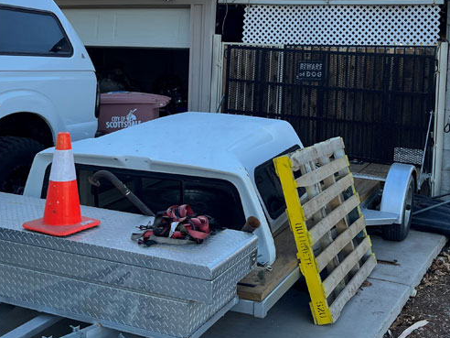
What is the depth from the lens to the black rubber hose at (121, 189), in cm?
335.5
